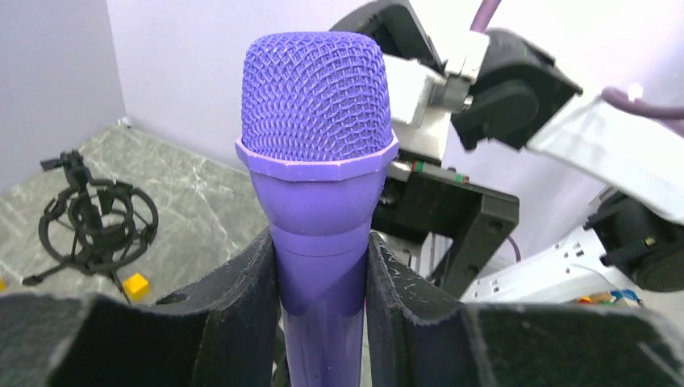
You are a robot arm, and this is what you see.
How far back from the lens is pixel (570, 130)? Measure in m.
0.249 meters.
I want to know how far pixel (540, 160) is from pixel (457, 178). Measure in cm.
53.1 centimeters.
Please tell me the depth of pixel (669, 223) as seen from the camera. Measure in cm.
31.3 centimeters.
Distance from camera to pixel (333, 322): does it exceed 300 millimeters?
No.
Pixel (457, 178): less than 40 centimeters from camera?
Yes.
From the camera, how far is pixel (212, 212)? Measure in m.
0.667 meters.
